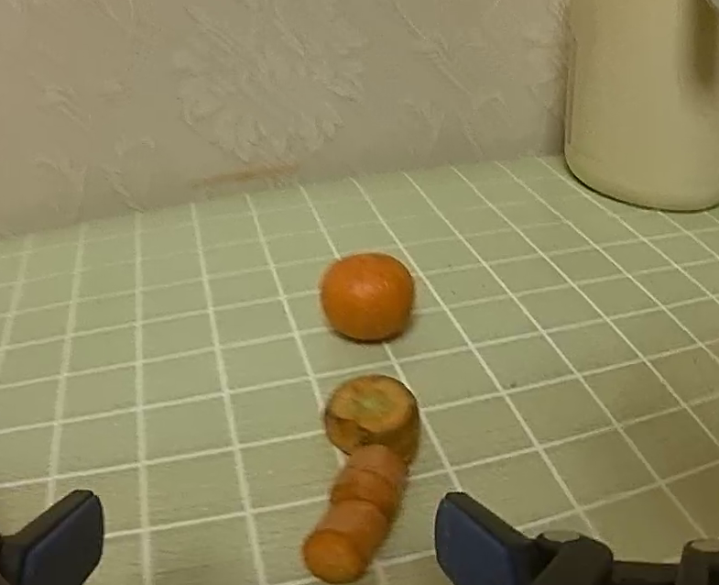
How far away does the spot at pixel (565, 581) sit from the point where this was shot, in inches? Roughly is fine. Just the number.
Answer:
3
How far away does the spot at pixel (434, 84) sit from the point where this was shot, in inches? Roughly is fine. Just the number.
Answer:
20
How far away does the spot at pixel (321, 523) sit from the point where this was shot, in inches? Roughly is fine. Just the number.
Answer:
8
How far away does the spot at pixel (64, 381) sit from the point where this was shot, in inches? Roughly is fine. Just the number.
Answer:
12
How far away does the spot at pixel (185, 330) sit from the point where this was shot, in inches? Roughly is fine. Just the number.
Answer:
13
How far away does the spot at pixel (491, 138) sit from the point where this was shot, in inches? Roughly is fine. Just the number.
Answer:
21
